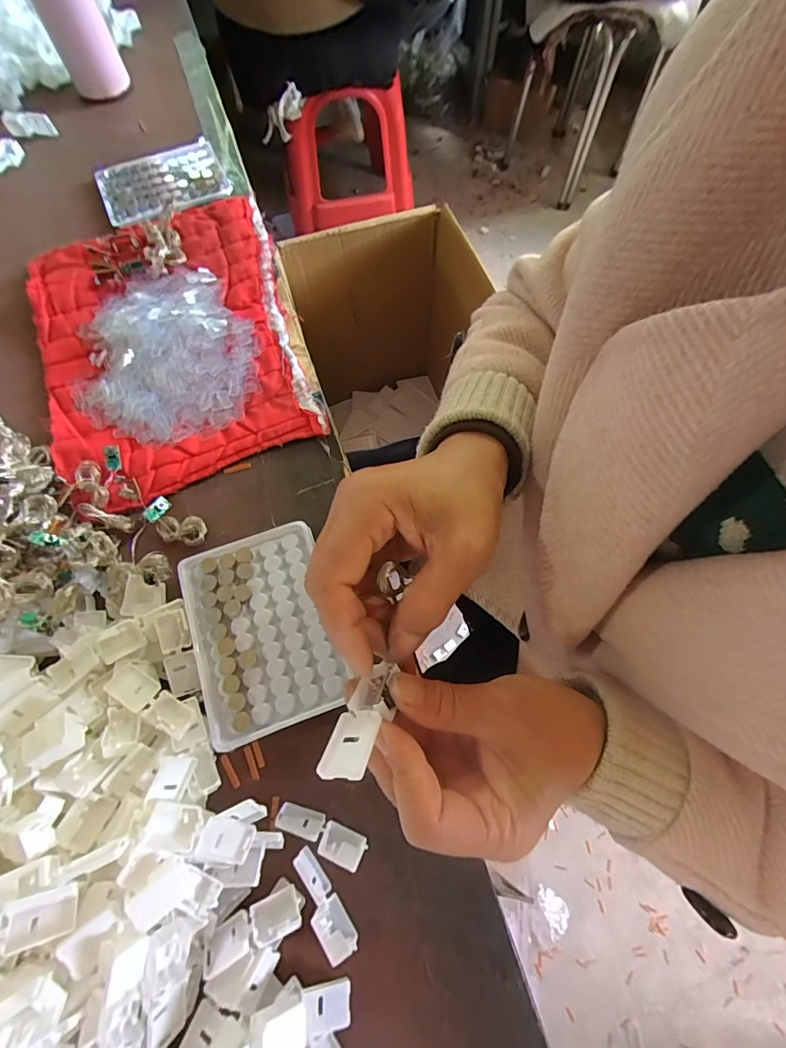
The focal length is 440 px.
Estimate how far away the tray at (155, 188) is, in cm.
47.9
